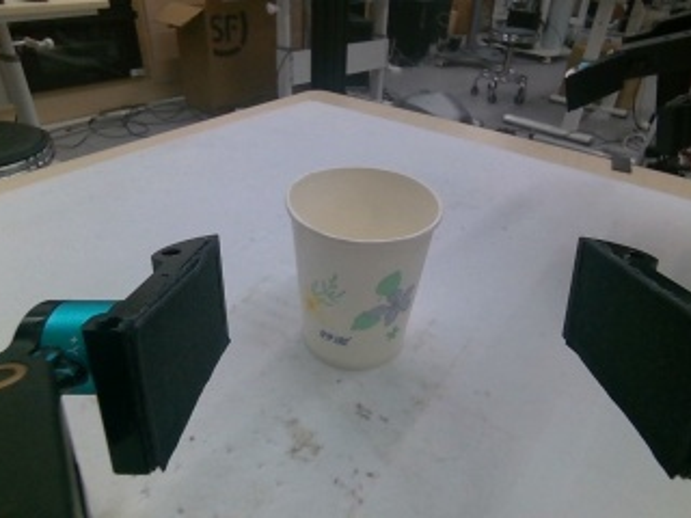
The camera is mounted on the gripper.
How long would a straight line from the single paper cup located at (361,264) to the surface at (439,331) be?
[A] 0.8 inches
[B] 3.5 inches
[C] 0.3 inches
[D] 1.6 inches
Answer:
B
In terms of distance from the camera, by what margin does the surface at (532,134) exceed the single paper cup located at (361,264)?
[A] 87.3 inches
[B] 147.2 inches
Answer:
A
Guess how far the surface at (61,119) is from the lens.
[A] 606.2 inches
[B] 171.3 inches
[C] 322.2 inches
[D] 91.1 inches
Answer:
D
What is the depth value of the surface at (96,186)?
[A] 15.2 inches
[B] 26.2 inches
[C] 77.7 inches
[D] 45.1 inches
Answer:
A
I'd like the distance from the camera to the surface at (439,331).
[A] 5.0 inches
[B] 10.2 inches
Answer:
B
